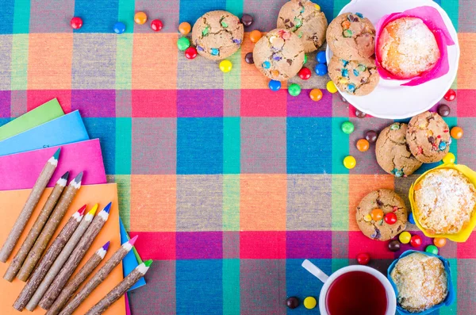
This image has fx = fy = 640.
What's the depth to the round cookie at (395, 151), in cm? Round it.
65

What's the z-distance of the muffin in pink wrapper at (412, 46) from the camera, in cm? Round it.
60

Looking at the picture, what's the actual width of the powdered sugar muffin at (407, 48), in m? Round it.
0.06

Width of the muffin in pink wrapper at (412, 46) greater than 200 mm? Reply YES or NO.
NO

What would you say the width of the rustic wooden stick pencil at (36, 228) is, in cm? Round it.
1

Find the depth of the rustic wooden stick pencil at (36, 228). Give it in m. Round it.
0.66

